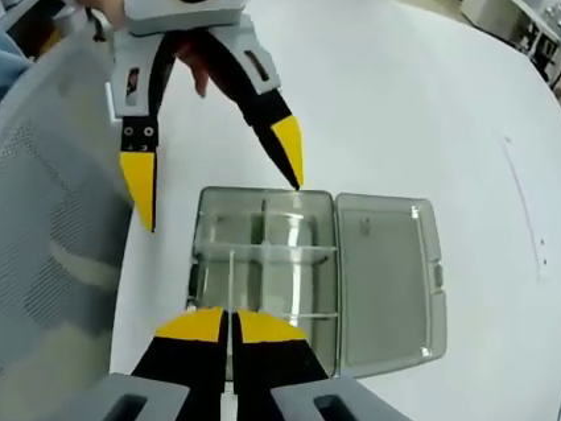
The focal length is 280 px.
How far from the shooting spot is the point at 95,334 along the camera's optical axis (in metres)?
0.251

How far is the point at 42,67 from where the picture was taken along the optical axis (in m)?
0.167

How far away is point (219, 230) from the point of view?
26.8cm

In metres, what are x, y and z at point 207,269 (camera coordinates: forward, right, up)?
(0.251, -0.066, -0.056)

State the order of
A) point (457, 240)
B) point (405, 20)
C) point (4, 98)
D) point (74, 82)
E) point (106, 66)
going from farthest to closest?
point (405, 20) → point (457, 240) → point (106, 66) → point (74, 82) → point (4, 98)

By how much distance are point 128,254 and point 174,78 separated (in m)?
0.261

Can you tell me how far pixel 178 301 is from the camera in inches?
9.32

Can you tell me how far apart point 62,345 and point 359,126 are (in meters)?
0.433

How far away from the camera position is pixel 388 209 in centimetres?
26.8

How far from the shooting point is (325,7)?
1.606 feet

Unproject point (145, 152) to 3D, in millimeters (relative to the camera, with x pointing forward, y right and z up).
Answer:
(143, -76, 33)

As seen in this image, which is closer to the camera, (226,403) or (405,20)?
(226,403)

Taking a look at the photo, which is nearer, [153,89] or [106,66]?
[153,89]

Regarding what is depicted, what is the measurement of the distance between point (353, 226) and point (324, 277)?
0.176ft

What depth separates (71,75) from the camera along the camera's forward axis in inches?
8.03

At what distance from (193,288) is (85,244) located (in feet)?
0.536

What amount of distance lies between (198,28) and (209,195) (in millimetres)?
139

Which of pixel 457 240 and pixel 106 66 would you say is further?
pixel 457 240

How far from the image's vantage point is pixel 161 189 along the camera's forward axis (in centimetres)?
28.0

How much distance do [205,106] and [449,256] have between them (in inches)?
14.03

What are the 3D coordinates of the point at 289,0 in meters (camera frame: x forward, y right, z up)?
(0.490, 0.042, 0.457)

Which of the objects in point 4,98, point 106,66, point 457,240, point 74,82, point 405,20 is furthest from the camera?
point 405,20

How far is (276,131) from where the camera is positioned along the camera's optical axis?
0.177 metres
